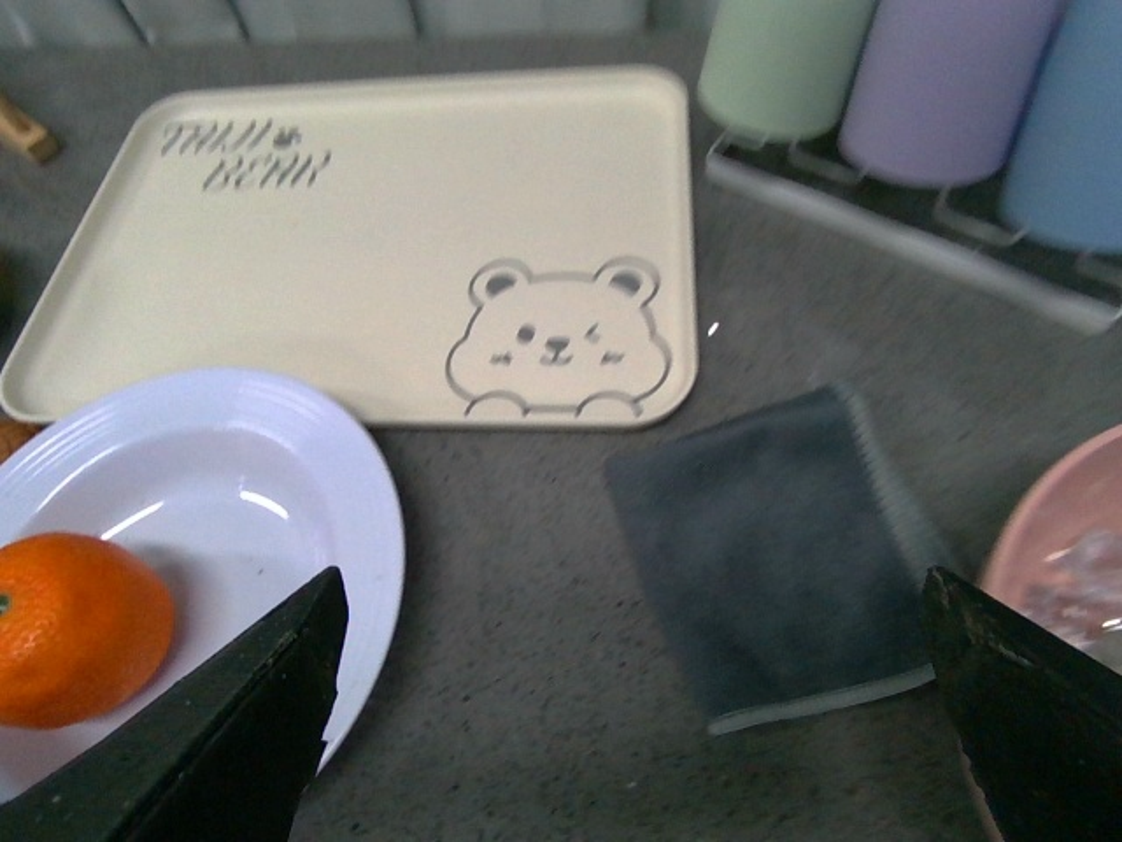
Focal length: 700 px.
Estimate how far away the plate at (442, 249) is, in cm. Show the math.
Actual size: about 38.3 cm
Edges: (69, 247), (691, 247)
Size in pixels = 691 - 69 = 622 px
Depth = focal length * actual size / size in pixels = 700 * 38.3 / 622 = 43.1 cm
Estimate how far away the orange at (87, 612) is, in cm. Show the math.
Actual size: about 7.0 cm
Edges: (87, 535), (87, 718)
Size in pixels = 718 - 535 = 183 px
Depth = focal length * actual size / size in pixels = 700 * 7.0 / 183 = 26.8 cm
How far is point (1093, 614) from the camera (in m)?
0.242
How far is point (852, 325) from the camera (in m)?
0.358
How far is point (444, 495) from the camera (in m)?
0.335
